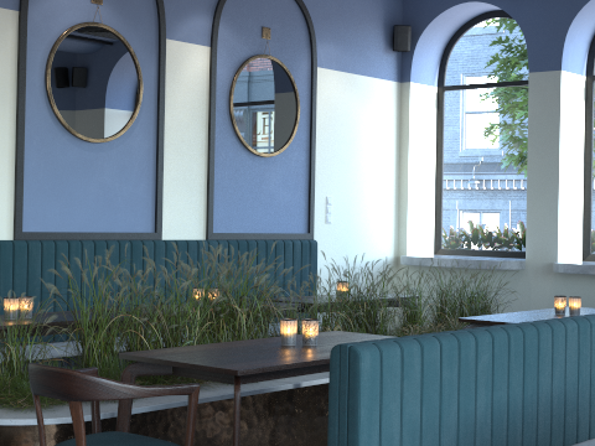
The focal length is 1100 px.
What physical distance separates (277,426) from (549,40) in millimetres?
5300

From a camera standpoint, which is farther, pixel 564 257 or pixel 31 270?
pixel 564 257

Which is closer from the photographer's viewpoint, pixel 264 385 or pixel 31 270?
pixel 264 385

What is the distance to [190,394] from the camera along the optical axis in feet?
13.3

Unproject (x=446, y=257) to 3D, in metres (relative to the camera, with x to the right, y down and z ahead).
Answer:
(1.41, 0.32, 10.31)

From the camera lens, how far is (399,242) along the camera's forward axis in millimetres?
10671

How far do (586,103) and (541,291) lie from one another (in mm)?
1778

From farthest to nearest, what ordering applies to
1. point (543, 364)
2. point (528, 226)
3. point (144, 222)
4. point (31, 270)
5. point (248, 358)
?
point (528, 226) → point (144, 222) → point (31, 270) → point (248, 358) → point (543, 364)

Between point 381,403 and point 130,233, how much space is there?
4.98 metres

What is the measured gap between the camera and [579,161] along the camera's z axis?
985 cm

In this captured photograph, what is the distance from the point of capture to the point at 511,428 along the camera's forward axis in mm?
3971

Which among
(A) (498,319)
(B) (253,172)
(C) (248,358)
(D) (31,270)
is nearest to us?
(C) (248,358)

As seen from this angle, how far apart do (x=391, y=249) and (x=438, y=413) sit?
702 centimetres

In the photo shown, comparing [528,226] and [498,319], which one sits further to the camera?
[528,226]

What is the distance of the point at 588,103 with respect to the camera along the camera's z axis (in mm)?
9894

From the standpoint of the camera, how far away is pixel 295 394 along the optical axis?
5793 mm

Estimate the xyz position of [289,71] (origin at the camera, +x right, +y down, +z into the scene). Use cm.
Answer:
(-7, -130, 940)

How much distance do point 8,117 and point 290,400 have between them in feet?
9.66

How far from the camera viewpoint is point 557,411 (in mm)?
4232

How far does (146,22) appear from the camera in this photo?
27.0ft

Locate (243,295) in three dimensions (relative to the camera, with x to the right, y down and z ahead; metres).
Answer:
(-0.30, 0.40, 6.13)

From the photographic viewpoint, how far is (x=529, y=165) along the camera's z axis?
9745 millimetres

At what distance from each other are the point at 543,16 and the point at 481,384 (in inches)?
256
